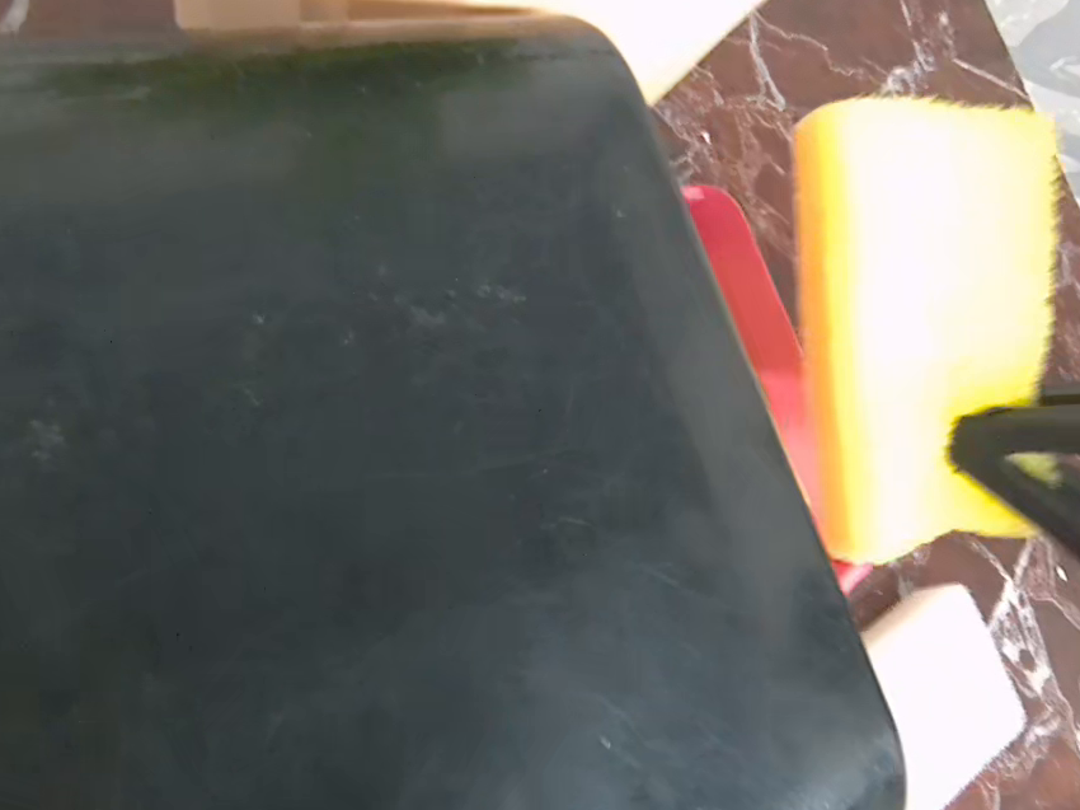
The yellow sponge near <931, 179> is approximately 0.071 m in width.
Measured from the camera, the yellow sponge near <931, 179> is 0.230 m away.
